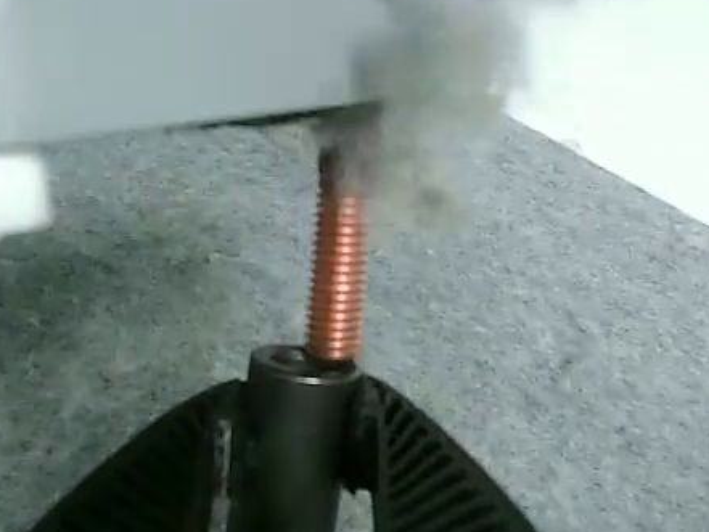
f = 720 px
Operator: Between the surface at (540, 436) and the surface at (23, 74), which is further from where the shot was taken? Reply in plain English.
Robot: The surface at (540, 436).
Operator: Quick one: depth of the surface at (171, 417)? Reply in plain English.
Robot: Somewhere near 11.1 centimeters.
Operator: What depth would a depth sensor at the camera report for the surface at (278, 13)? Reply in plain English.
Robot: 9.4 centimeters or so.
